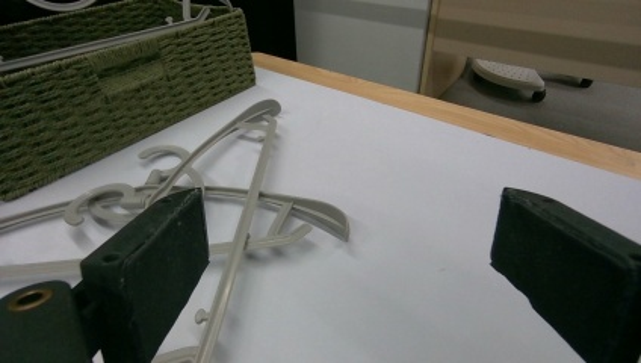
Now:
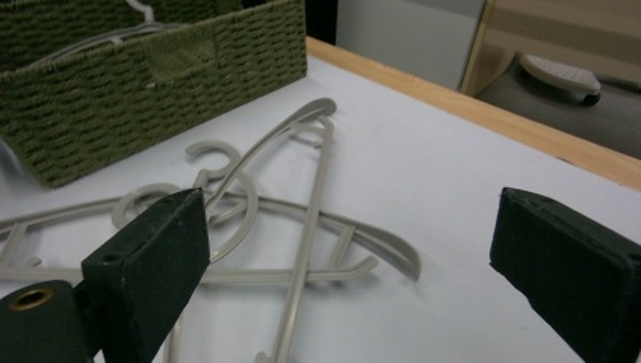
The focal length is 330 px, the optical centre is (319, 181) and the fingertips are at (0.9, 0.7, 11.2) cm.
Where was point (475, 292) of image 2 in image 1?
[400, 246]
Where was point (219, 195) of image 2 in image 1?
[167, 189]
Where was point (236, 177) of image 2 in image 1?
[185, 173]
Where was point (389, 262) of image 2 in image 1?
[323, 229]
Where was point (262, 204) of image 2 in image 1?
[209, 193]
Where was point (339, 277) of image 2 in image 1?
[275, 243]
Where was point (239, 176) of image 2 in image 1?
[188, 171]
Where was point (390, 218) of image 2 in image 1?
[327, 193]
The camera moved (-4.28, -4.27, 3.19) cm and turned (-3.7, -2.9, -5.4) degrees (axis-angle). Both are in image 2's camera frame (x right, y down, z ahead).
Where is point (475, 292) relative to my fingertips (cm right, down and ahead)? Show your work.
In image 1: (400, 246)
Lens distortion: small
Corrected for the turn = (400, 246) rotated by (3.7, 2.9, 5.4) degrees = (411, 233)
Parallax in x = 411 - 475 = -64 px
Pixels from centre = 411 - 319 = 92 px
Depth = (focal length * move right - pixels from centre * move ahead) / parallax = (330 * (-4.28) - 92 * 3.19) / (-64) = (-1412.4 - 293.48) / (-64) = -1705.88 / (-64) = 26.7 cm
Right of the camera = (x - centre x) * depth / focal length = (475 - 319) * 26.7 / 330 = 12.6 cm
Down from the camera = (y - centre y) * depth / focal length = (292 - 181) * 26.7 / 330 = 9.0 cm
From the fingertips = (right, down, depth) - fingertips = (12.6, 9.0, 26.7) - (0.9, 0.7, 11.2) = (11.7, 8.3, 15.5) cm
Between the fingers? no
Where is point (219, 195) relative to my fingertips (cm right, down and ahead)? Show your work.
In image 1: (167, 189)
Lens distortion: small
Corrected for the turn = (167, 189) rotated by (3.7, 2.9, 5.4) degrees = (187, 154)
Parallax in y = 154 - 195 = -41 px
Pixels from centre = 154 - 181 = -27 px
Depth = (focal length * move down - pixels from centre * move ahead) / parallax = (330 * (-4.27) - (-27) * 3.19) / (-41) = (-1409.1 - (-86.13)) / (-41) = -1322.97 / (-41) = 32.3 cm
Right of the camera = (x - centre x) * depth / focal length = (219 - 319) * 32.3 / 330 = -9.8 cm
Down from the camera = (y - centre y) * depth / focal length = (195 - 181) * 32.3 / 330 = 1.4 cm
From the fingertips = (right, down, depth) - fingertips = (-9.8, 1.4, 32.3) - (0.9, 0.7, 11.2) = (-10.7, 0.7, 21.1) cm
Between the fingers? no
